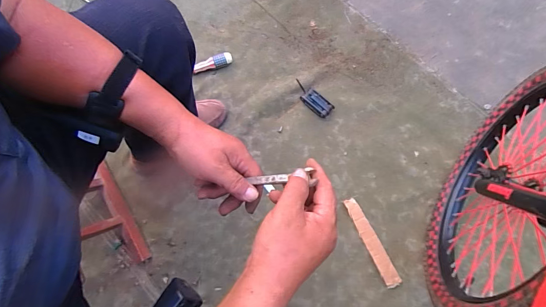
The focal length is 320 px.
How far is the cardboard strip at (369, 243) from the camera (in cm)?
75.7
